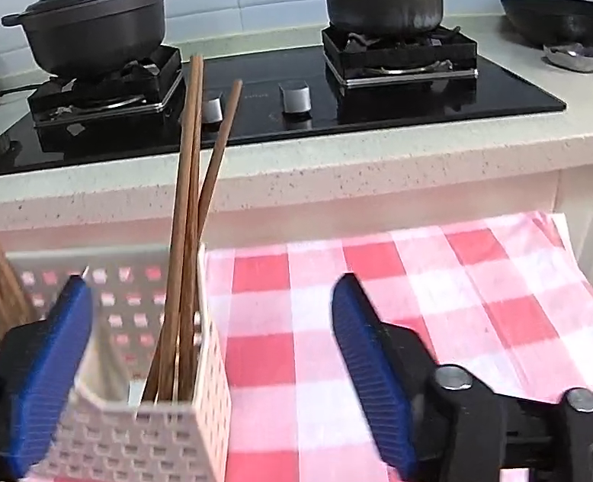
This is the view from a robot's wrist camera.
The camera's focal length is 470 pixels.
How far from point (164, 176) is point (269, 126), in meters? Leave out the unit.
0.14

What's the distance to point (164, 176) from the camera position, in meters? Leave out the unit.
0.45

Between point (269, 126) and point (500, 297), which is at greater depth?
point (269, 126)

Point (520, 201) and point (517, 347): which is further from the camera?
point (520, 201)

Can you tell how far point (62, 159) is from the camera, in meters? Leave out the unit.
0.51

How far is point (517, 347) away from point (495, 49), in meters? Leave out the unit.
0.64

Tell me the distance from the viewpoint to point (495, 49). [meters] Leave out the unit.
0.78

